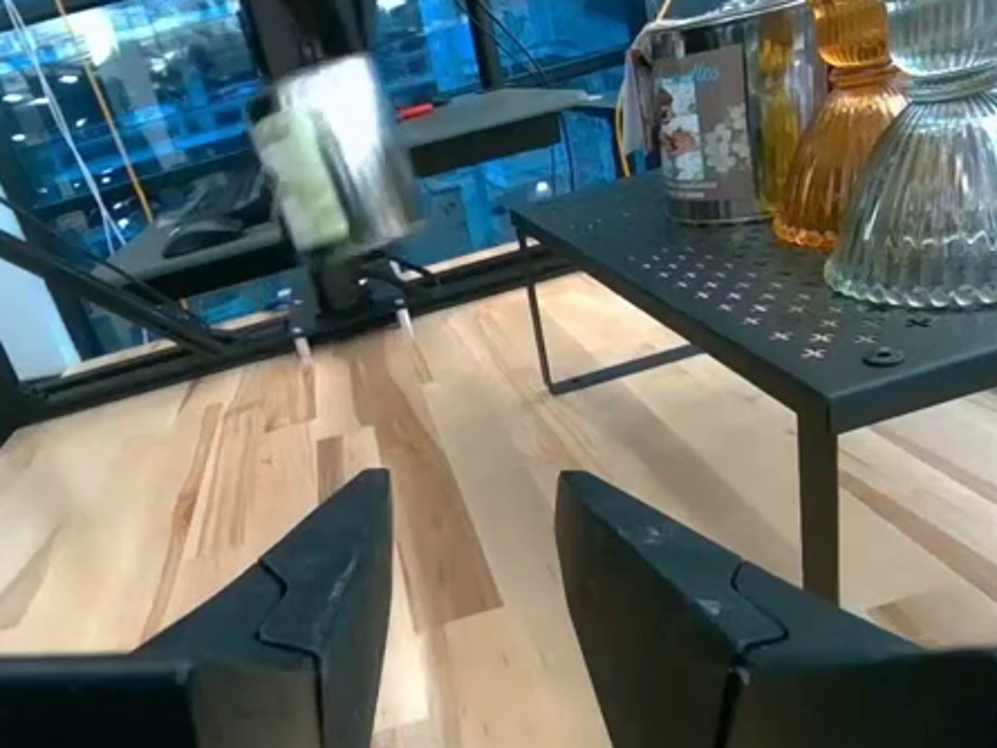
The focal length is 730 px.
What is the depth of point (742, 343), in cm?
22.2
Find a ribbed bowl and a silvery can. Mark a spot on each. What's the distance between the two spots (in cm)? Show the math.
Ribbed bowl: pixel (957, 227), depth ≈ 20.5 cm
Silvery can: pixel (729, 61), depth ≈ 30.2 cm
Difference across the image ≈ 9.2 cm
Depth difference = 30.2 − 20.5 = 9.7 cm
Total distance = √(difference across the image² + depth difference²) = √(9.2² + 9.7²) = 13.4 cm
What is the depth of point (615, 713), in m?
0.08
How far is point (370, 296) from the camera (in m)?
0.78
